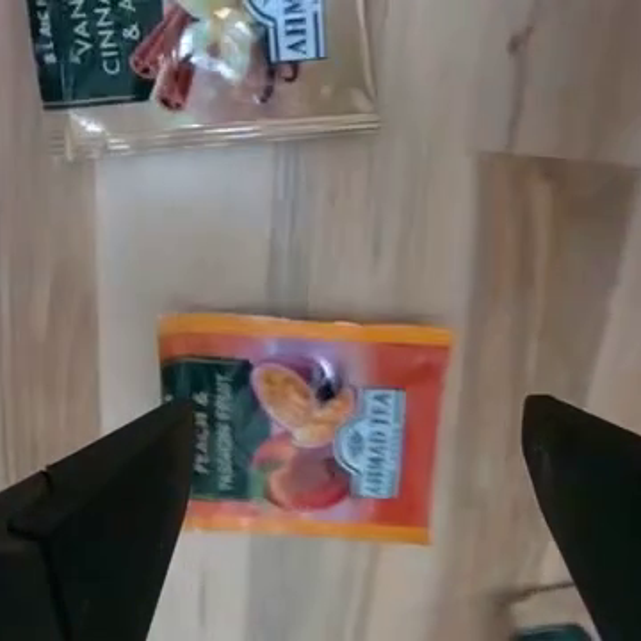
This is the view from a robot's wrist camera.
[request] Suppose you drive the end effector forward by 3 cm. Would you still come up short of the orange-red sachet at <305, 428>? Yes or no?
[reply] Yes
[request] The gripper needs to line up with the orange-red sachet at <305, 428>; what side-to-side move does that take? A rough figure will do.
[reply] 1 cm to the left
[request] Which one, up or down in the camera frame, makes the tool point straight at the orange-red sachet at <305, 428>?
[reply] Down
